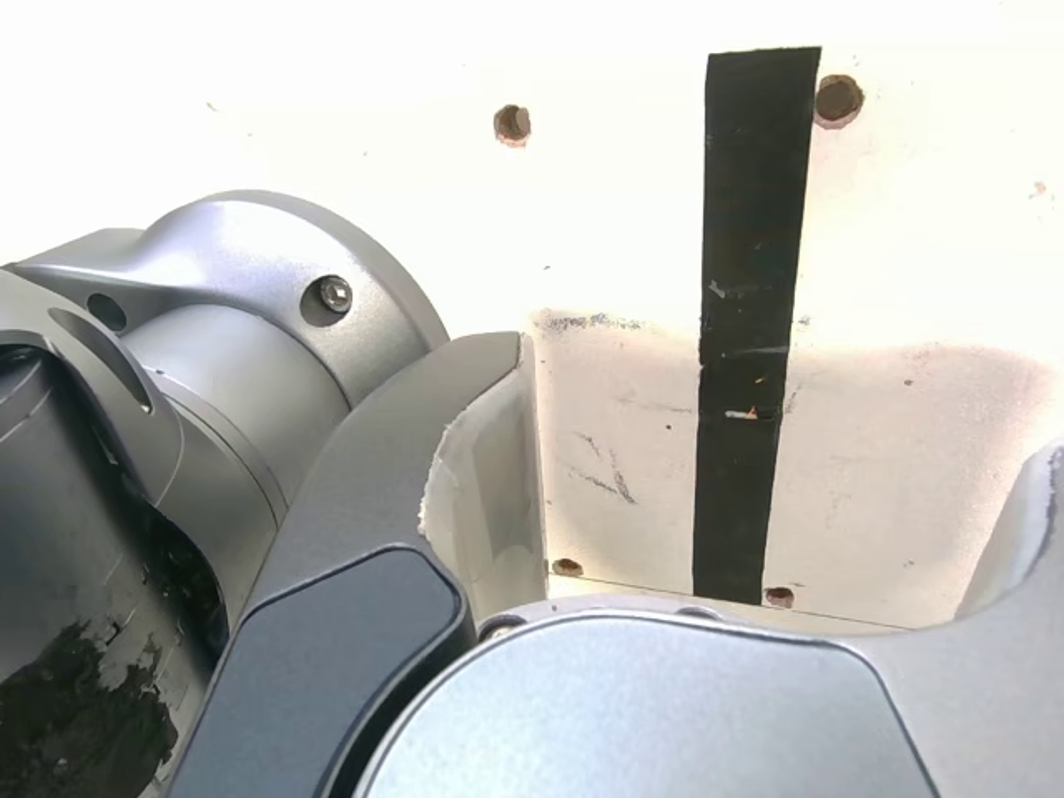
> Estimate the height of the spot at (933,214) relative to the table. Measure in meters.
Approximately 0.000 meters
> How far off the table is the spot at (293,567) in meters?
Approximately 0.101 meters
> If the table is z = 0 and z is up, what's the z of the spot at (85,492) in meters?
Approximately 0.088 meters
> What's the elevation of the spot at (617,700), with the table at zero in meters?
Approximately 0.110 meters
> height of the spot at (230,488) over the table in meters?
Approximately 0.064 meters
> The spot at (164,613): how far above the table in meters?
Approximately 0.086 meters
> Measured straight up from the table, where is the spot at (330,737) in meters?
Approximately 0.117 meters
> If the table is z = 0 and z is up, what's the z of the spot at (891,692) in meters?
Approximately 0.104 meters
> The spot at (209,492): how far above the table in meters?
Approximately 0.069 meters
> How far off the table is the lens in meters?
Approximately 0.142 meters
